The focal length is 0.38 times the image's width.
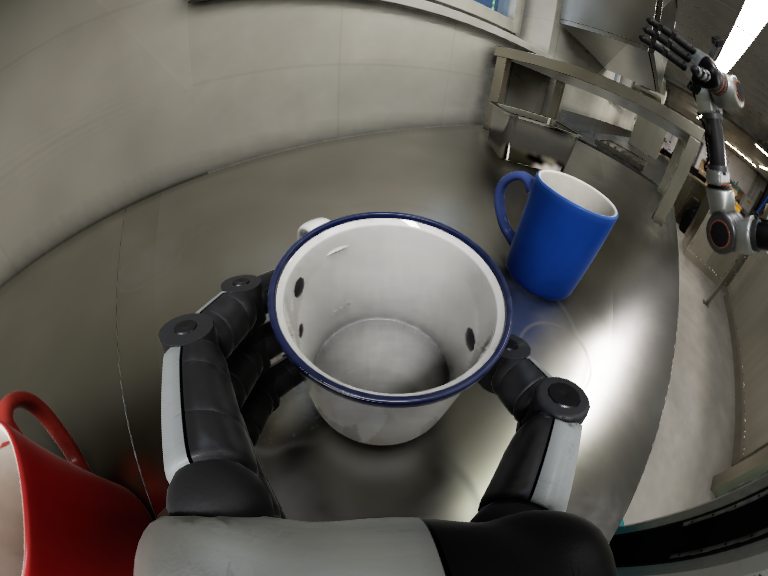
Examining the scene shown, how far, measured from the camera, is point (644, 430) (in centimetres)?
14.5

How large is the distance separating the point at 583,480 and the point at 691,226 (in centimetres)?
473.9

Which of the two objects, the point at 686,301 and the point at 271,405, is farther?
the point at 686,301

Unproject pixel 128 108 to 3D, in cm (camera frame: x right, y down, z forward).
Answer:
(-35.2, -24.8, 23.6)

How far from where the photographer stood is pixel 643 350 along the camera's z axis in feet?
0.66

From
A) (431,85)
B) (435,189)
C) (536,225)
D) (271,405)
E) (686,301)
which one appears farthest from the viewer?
(686,301)

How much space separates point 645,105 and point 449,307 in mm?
670

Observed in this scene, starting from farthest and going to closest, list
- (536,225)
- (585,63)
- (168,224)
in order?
1. (585,63)
2. (168,224)
3. (536,225)

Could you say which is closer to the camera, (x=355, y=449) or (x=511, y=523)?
(x=511, y=523)

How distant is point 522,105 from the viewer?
804mm

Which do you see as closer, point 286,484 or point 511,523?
point 511,523

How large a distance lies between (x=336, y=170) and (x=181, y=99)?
0.876ft

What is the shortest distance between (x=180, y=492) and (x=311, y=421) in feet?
0.44

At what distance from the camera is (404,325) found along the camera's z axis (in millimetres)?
183

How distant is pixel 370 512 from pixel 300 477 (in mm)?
41

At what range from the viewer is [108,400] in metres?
0.13

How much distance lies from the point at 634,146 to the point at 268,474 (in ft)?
9.93

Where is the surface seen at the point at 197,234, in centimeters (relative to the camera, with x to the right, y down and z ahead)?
(-20.4, -5.8, 27.1)

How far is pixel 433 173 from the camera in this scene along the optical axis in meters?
0.41

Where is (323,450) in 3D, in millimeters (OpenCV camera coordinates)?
(-33, 90, 142)

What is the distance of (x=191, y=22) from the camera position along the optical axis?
21.5 centimetres

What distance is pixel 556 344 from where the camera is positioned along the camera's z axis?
0.668 feet

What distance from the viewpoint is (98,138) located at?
0.23 meters
